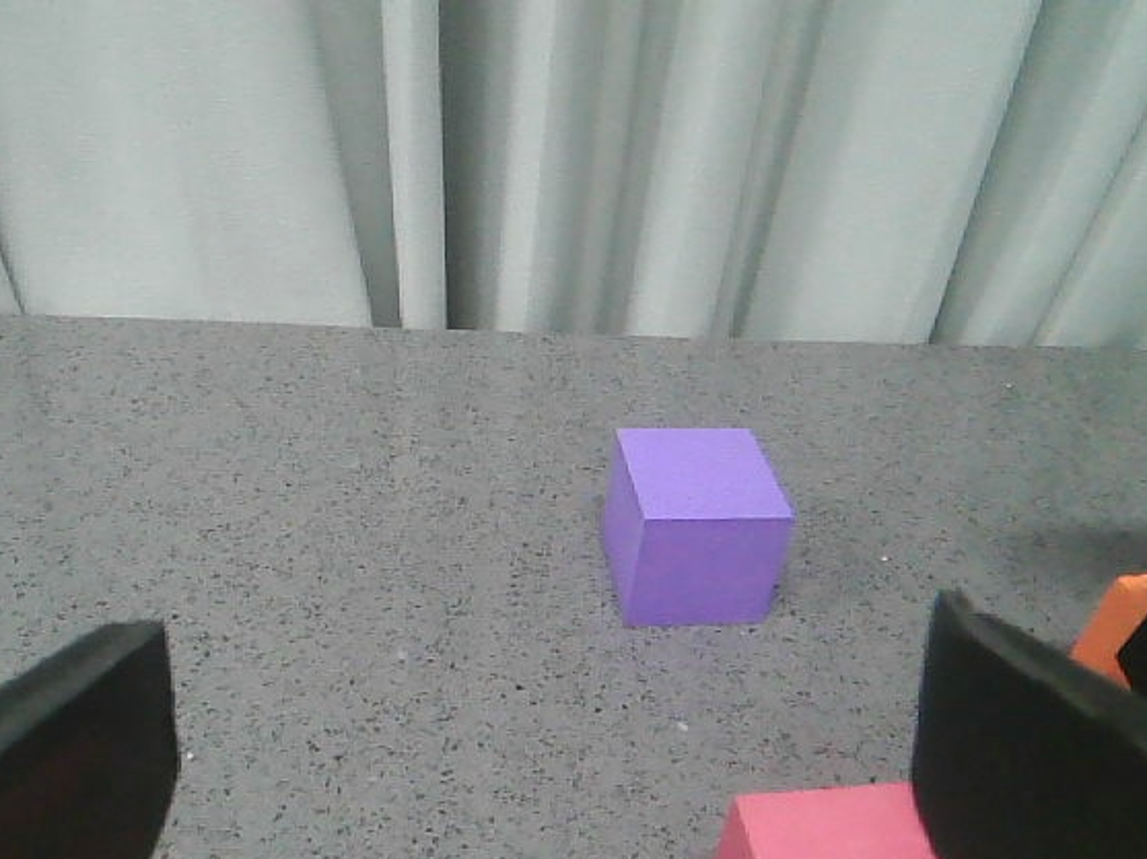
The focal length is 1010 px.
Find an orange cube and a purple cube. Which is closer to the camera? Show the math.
Orange cube: pixel (1139, 616), depth ≈ 35.2 cm
Purple cube: pixel (699, 524), depth ≈ 39.0 cm
Depths: 35.2 < 39.0
Closer: orange cube
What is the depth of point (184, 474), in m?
0.477
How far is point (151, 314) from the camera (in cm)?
58.9
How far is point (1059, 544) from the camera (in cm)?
49.0
